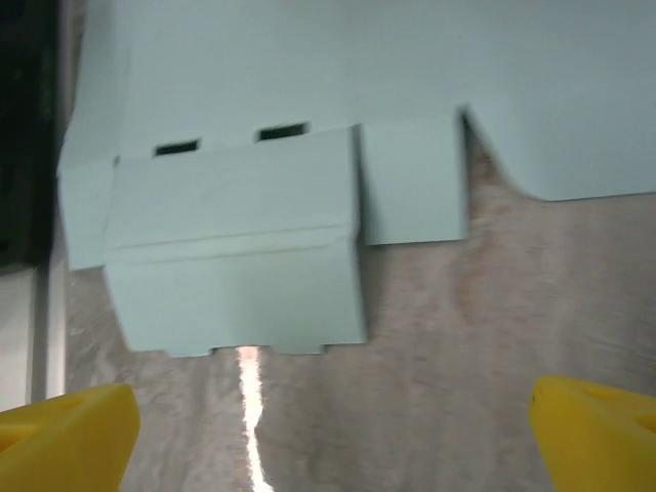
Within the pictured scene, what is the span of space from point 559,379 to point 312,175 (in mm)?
103

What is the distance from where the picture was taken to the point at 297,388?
14.9 cm

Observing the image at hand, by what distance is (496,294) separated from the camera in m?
0.14

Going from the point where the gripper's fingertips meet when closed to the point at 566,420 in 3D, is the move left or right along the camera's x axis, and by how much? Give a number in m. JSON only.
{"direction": "right", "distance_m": 0.048}

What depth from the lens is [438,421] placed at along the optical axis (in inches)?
5.40

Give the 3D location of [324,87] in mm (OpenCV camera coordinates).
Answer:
(-2, -65, 164)

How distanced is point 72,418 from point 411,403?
4.11 inches

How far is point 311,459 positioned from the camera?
0.14 metres

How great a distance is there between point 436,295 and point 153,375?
11.7 cm

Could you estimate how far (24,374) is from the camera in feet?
0.57

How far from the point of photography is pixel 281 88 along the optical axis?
6.62 inches

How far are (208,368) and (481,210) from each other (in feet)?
0.40

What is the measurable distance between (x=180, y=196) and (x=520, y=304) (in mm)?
135

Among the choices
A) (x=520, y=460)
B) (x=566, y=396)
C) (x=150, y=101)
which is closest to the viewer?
(x=566, y=396)

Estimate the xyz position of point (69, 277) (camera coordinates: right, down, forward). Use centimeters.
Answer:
(-12.0, 1.4, 18.3)

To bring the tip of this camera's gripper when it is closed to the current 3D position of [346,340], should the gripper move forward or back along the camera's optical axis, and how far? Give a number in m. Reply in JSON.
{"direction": "forward", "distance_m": 0.054}

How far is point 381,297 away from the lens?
0.15 m

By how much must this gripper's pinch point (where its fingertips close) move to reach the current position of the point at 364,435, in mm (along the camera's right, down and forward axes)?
(11, 31, 47)

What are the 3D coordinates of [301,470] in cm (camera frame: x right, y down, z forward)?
(-1.0, 8.0, 14.1)

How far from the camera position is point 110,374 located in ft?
0.54

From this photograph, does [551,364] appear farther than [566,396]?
Yes

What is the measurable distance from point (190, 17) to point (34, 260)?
0.13 meters

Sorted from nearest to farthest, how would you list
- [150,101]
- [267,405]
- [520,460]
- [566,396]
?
1. [566,396]
2. [520,460]
3. [267,405]
4. [150,101]

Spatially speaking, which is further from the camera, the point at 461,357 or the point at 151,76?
the point at 151,76

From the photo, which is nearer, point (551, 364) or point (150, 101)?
point (551, 364)

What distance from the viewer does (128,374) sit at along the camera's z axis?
0.16 metres

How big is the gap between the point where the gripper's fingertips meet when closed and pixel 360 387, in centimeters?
5.5
